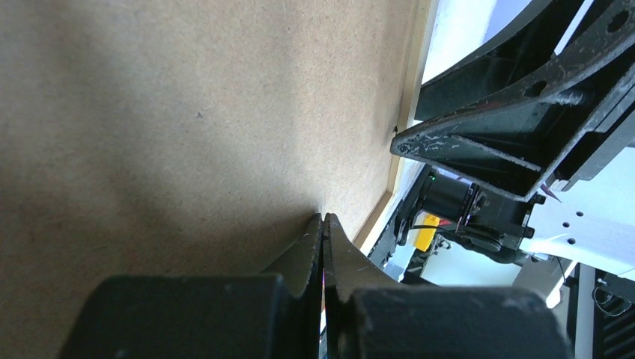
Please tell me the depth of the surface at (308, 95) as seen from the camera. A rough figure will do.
~10 centimeters
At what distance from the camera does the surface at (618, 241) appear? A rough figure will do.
~35 centimeters
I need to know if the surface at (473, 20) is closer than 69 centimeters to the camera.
yes
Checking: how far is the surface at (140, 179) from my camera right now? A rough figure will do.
~6 centimeters
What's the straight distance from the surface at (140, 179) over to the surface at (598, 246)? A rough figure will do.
~46 centimeters
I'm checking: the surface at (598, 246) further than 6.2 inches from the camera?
yes
